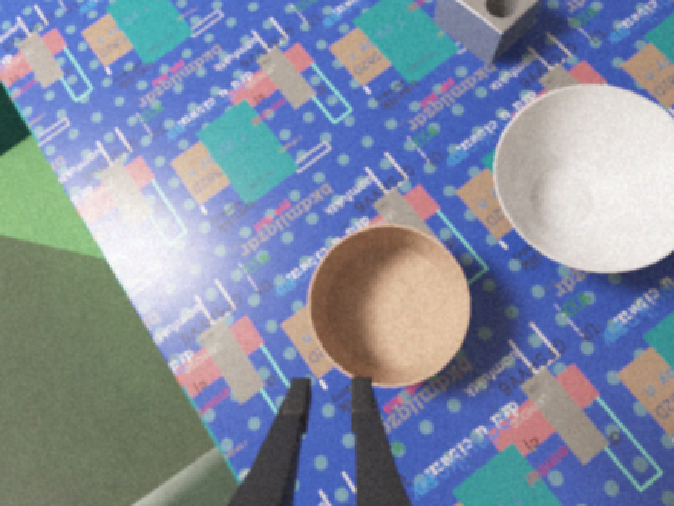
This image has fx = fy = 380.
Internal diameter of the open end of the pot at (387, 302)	11.2 cm
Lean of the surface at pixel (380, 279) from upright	90°
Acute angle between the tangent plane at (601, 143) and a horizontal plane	50°
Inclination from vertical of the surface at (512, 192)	39°
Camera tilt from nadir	13°
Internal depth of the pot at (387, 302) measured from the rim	4.7 cm
